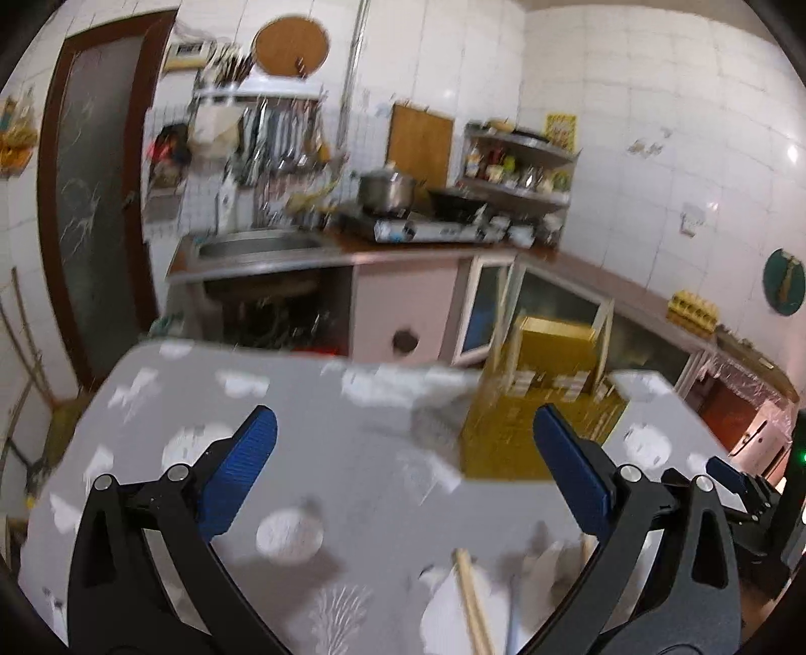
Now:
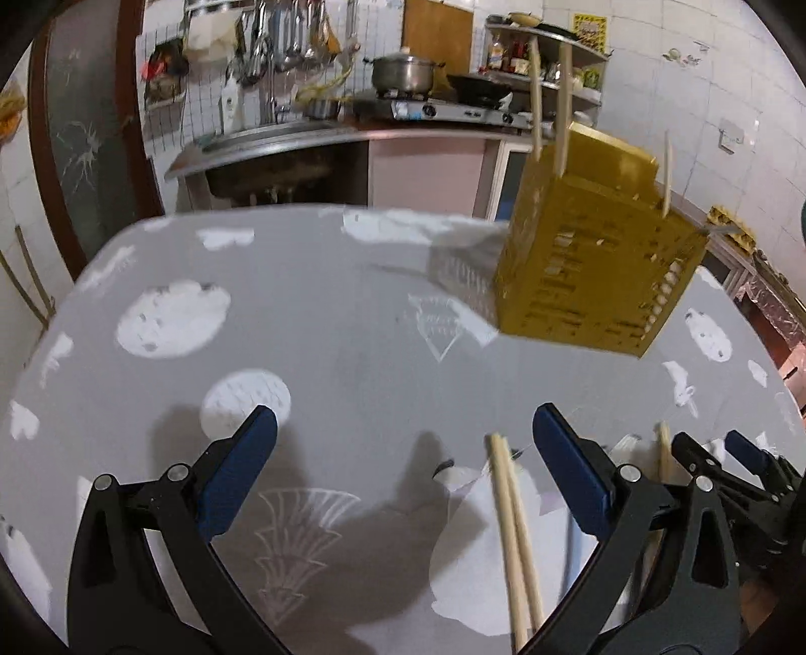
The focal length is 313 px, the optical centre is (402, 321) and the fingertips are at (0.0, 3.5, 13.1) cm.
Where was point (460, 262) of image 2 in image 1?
[435, 420]
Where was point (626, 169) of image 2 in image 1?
[567, 349]
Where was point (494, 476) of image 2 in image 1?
[459, 575]
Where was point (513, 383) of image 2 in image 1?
[473, 515]
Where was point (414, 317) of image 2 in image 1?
[400, 473]
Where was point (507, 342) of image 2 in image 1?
[470, 485]
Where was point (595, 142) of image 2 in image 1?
[542, 335]
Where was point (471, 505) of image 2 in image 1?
[443, 594]
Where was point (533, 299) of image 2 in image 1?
[493, 442]
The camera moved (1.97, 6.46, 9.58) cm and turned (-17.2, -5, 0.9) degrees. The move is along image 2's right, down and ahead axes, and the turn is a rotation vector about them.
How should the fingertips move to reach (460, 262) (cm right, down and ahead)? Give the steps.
In image 1: (435, 420)
Lens distortion: too large to triangulate
Depth by eye ≈ 29.6 cm
Right of the camera ≈ 5.6 cm
Down from the camera ≈ -5.7 cm
Offset = (right, down, depth) − fingertips = (5.6, -5.7, 29.6) − (0.0, 3.5, 13.1) = (5.6, -9.2, 16.5) cm
If I closed now, would that point be between the fingertips? no
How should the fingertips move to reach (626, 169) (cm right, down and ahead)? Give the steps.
In image 1: (567, 349)
Lens distortion: too large to triangulate
Depth by eye ≈ 19.1 cm
Right of the camera ≈ 19.1 cm
Down from the camera ≈ -13.0 cm
Offset = (right, down, depth) − fingertips = (19.1, -13.0, 19.1) − (0.0, 3.5, 13.1) = (19.1, -16.5, 6.0) cm
If I closed now, would that point be between the fingertips? no
